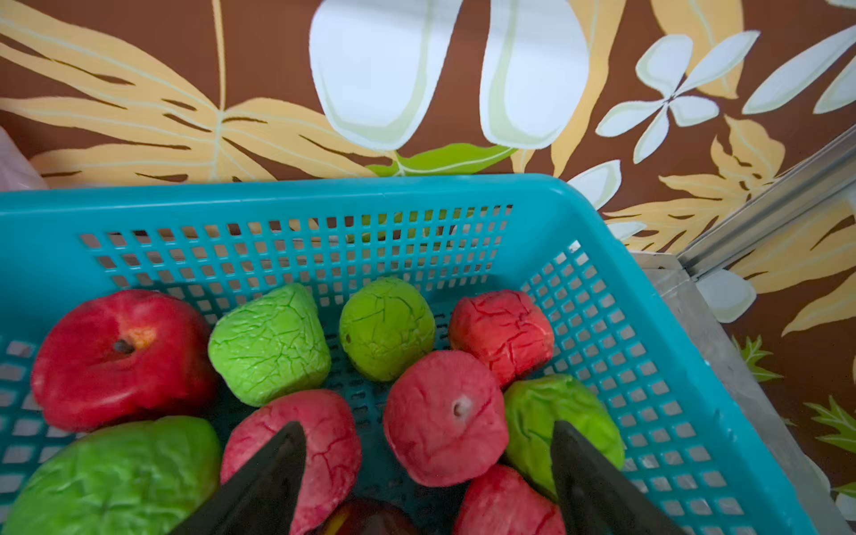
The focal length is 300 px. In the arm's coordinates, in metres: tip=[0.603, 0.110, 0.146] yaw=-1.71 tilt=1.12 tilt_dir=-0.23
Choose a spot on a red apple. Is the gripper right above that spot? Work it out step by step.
Red apple: pixel (123, 364)
Spot straight below the gripper: (401, 465)
Gap right in the image ~ -0.136 m
Gap up in the image ~ 0.033 m
Image right, in the arm's axes = (cos(yaw), sin(yaw)) = (cos(-1.71), sin(-1.71)) = (-0.139, -0.990)
Image up, in the arm's axes = (-sin(yaw), cos(yaw)) = (0.990, -0.139)
Move = gap right * image right + gap up * image up = -0.136 * (-0.139, -0.990) + 0.033 * (0.990, -0.139) = (0.052, 0.130) m
Goal = tip + move = (0.603, 0.110) + (0.052, 0.130) = (0.655, 0.240) m
Length of the move = sqrt(0.052**2 + 0.130**2) = 0.140 m
Lined up (within 0.02 m)? 0.140 >= 0.02, so no
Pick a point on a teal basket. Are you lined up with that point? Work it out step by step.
Teal basket: pixel (462, 235)
Spot straight below the gripper: (401, 465)
Gap right in the image ~ 0.036 m
Gap up in the image ~ 0.138 m
Image right, in the arm's axes = (cos(yaw), sin(yaw)) = (cos(-1.71), sin(-1.71)) = (-0.139, -0.990)
Image up, in the arm's axes = (-sin(yaw), cos(yaw)) = (0.990, -0.139)
Move = gap right * image right + gap up * image up = 0.036 * (-0.139, -0.990) + 0.138 * (0.990, -0.139) = (0.132, -0.055) m
Goal = tip + move = (0.603, 0.110) + (0.132, -0.055) = (0.735, 0.055) m
Length of the move = sqrt(0.132**2 + (-0.055)**2) = 0.143 m
Lined up (within 0.02 m)? 0.143 >= 0.02, so no
